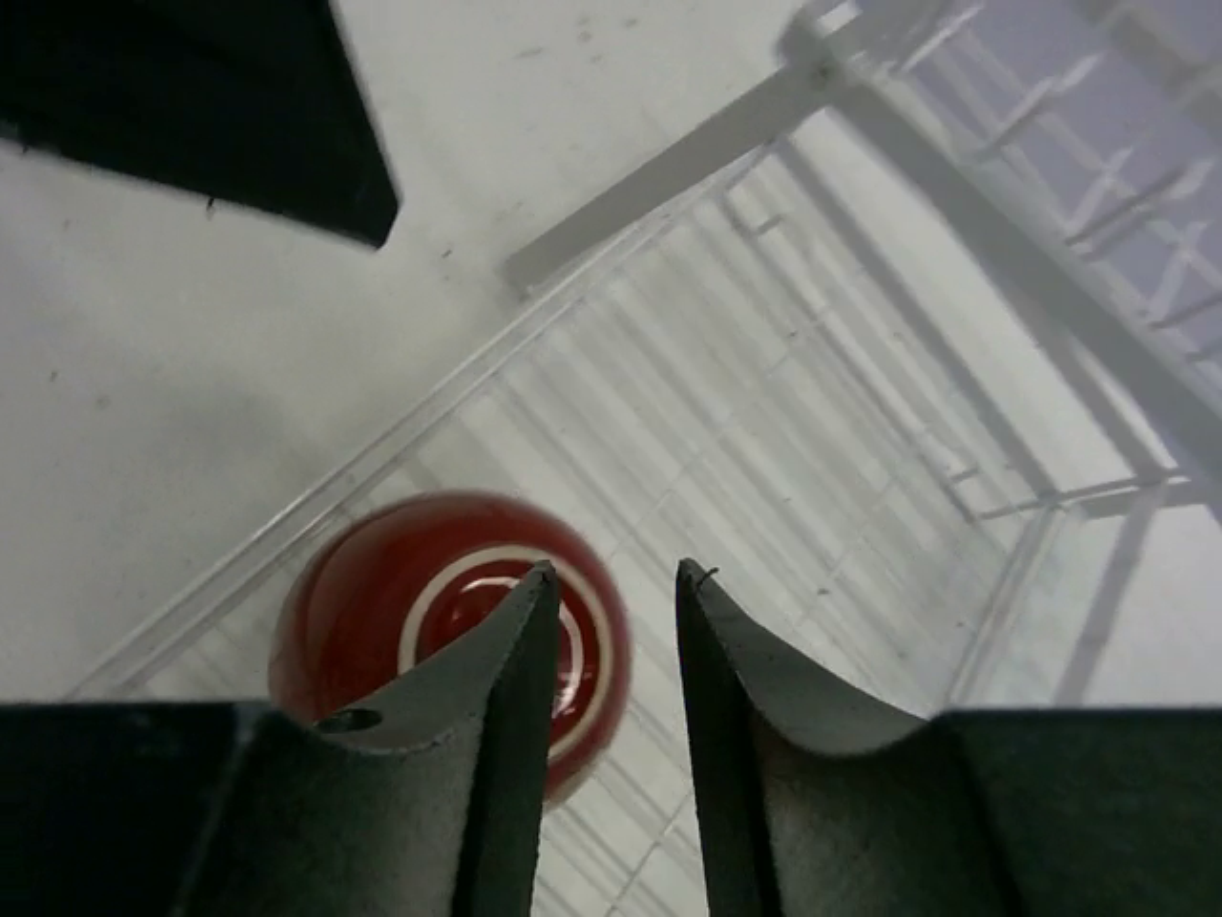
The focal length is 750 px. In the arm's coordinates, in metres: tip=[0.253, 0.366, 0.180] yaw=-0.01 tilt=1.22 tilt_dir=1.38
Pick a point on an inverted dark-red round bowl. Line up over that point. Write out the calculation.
Inverted dark-red round bowl: pixel (363, 631)
Going straight down, the gripper lands at: (431, 632)
Error right in the picture: about -0.038 m
Error up in the picture: about -0.009 m
Picture right, in the arm's axes = (cos(yaw), sin(yaw)) = (cos(-0.01), sin(-0.01)) = (1.000, -0.010)
Picture up, in the arm's axes = (-sin(yaw), cos(yaw)) = (0.010, 1.000)
Move = error right * picture right + error up * picture up = -0.038 * (1.000, -0.010) + (-0.009) * (0.010, 1.000) = (-0.038, -0.009) m
New position = tip + move = (0.253, 0.366) + (-0.038, -0.009) = (0.215, 0.357) m
Distance to move = sqrt((-0.038)^2 + (-0.009)^2) = 0.039 m
Already lined up (within 0.02 m)? 0.039 >= 0.02, so no
